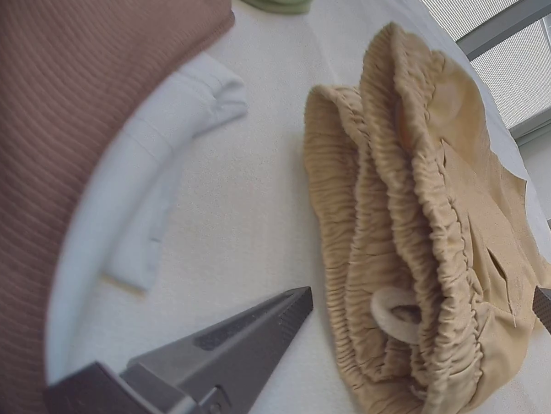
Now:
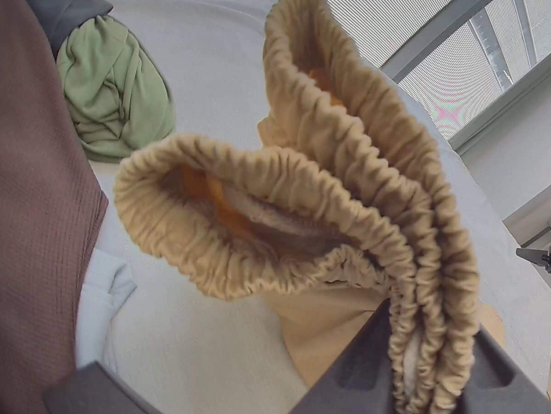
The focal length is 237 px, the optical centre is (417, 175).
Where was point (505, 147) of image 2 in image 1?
out of view
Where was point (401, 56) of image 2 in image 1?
[472, 40]
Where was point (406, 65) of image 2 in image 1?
[475, 49]
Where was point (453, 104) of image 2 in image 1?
[513, 98]
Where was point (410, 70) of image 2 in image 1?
[479, 54]
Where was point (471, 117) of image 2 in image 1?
[528, 115]
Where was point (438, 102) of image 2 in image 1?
[499, 94]
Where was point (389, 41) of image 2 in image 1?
[463, 23]
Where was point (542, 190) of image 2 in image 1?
out of view
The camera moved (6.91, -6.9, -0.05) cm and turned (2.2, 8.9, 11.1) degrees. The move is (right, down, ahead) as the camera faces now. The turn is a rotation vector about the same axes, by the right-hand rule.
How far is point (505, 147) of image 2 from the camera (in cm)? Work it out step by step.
In image 1: out of view, so can't triangulate
Depth: about 202.0 cm
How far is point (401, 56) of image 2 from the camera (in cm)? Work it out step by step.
In image 1: (472, 40)
Lens distortion: too large to triangulate
Depth: about 137.6 cm
